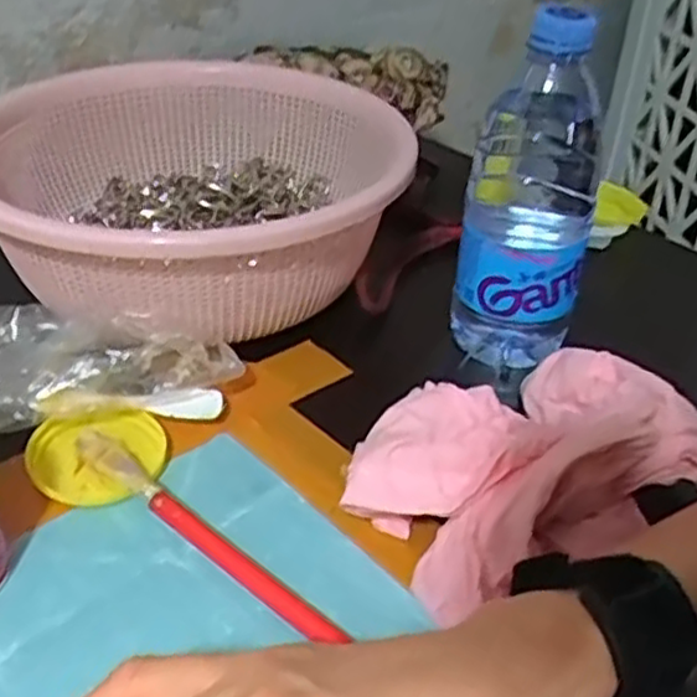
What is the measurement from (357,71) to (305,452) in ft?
1.245

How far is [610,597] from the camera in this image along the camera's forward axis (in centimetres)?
26.8

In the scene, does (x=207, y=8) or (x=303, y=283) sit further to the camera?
(x=207, y=8)

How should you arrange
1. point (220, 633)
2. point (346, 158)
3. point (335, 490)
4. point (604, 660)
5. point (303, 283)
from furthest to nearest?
point (346, 158)
point (303, 283)
point (335, 490)
point (220, 633)
point (604, 660)

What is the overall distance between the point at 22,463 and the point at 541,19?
34.1cm

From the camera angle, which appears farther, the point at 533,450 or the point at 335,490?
the point at 335,490

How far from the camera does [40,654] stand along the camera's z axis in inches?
12.97

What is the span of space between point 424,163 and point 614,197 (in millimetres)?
185

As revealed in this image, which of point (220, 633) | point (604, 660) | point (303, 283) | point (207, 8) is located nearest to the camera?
point (604, 660)

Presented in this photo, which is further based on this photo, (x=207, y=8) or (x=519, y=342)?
(x=207, y=8)

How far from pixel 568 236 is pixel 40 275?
32.0 centimetres

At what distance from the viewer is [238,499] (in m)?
0.400

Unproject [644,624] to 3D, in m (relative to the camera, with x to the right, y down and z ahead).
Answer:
(0.094, 0.088, 0.264)

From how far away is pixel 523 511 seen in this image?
13.17 inches

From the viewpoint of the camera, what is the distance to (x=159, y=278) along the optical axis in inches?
17.40

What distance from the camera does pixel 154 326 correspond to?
461 mm

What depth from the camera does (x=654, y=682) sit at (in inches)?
10.33

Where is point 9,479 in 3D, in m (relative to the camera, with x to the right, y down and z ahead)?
(-0.163, 0.063, 0.396)

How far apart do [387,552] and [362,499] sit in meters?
0.036

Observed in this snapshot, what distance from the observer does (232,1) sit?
696 mm

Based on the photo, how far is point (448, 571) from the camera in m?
0.341

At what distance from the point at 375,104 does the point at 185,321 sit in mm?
220

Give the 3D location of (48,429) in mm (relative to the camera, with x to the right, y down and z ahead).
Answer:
(-153, 42, 422)
